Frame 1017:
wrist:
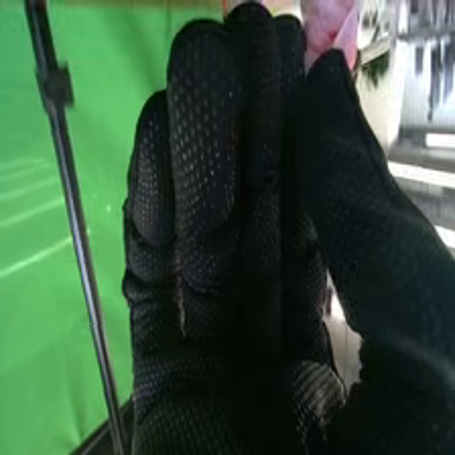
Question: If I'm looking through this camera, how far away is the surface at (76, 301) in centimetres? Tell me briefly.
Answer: Looks like 104.3 centimeters.

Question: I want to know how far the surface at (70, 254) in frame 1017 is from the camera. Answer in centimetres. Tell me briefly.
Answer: Approximately 100.4 centimeters.

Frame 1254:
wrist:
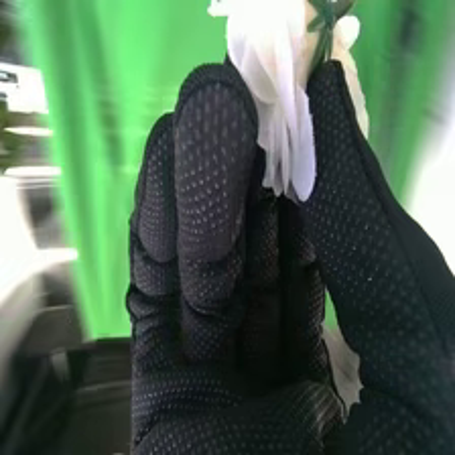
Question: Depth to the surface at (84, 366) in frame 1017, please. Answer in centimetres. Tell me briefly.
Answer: Somewhere near 109.8 centimeters.

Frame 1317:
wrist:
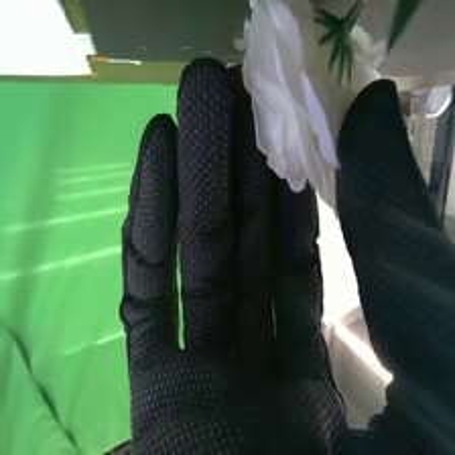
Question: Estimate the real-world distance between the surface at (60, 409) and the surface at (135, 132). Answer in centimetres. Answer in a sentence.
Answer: My estimate is 77.7 centimeters.

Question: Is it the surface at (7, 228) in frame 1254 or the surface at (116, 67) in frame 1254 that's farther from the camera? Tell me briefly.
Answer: Farther: the surface at (7, 228) in frame 1254

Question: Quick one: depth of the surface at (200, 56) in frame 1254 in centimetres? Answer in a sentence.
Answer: The surface at (200, 56) in frame 1254 sits about 102.8 centimeters away.

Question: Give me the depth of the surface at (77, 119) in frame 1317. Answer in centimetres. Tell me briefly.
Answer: Depth: 93.0 centimeters.

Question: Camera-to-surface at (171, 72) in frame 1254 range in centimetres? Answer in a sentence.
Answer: The camera is 104.0 centimeters from the surface at (171, 72) in frame 1254.

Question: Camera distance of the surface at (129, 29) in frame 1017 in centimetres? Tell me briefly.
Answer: Somewhere near 106.5 centimeters.

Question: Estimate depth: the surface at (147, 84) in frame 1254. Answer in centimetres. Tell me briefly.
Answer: Roughly 105.1 centimeters.

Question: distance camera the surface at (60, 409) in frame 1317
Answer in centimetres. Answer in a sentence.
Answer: I'd estimate 102.3 centimeters.

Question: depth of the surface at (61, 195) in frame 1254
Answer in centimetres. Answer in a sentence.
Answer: I'd say 110.5 centimeters.

